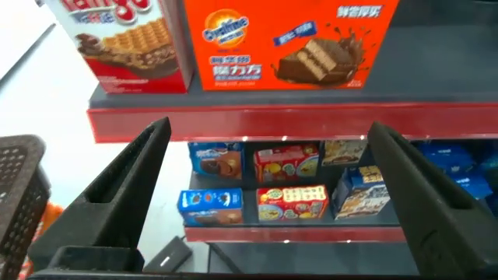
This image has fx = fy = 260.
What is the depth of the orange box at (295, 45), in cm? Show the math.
Real span ≈ 16.1 cm
Edges: (194, 45), (380, 45)
Apparent span = 380 − 194 = 186 px
Distance = focal length × real span ÷ apparent span = 260 × 16.1 ÷ 186 = 22.5 cm
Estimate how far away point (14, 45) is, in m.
1.612
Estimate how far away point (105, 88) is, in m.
0.263
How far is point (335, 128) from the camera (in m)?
0.266
